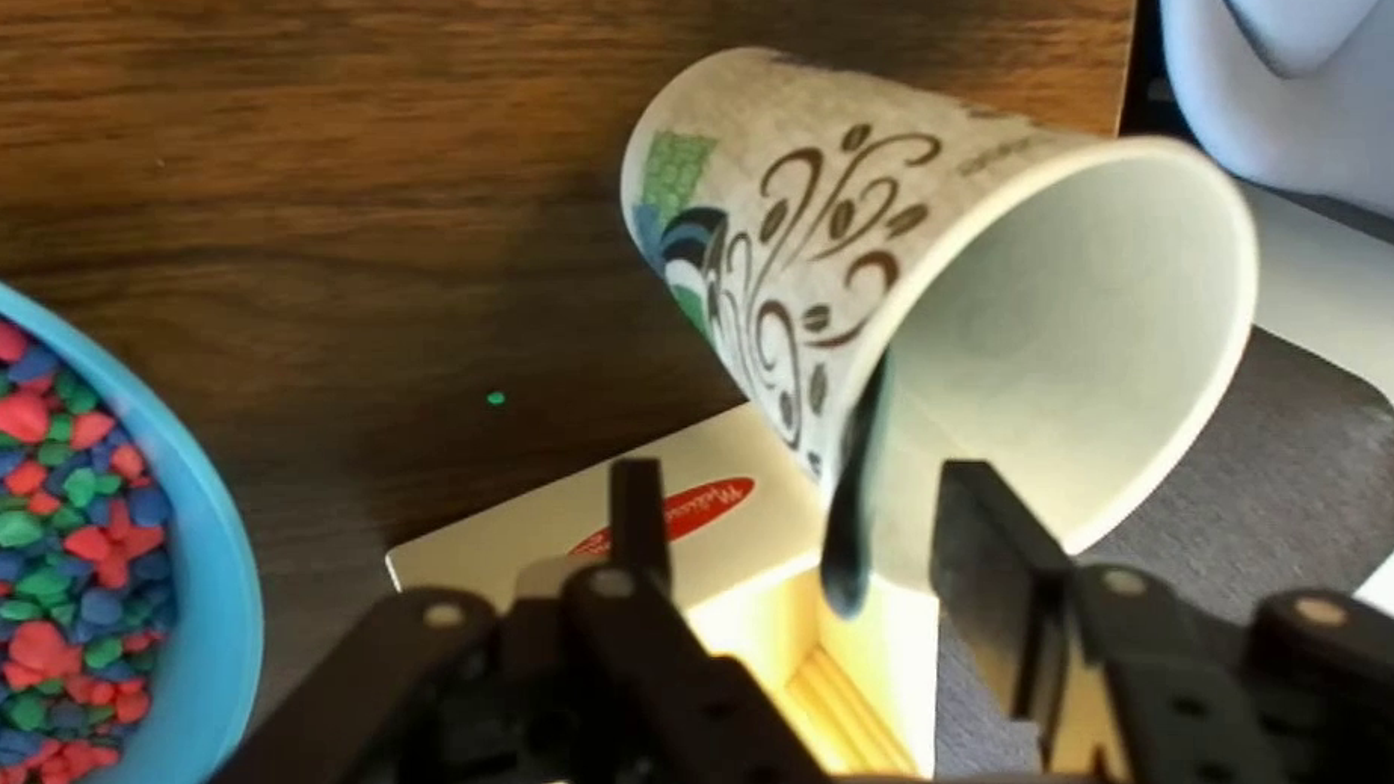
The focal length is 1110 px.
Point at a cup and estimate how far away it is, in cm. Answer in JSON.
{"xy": [941, 256], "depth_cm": 16.5}
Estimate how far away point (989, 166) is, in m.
0.170
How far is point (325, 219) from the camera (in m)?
0.239
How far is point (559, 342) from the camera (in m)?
0.280
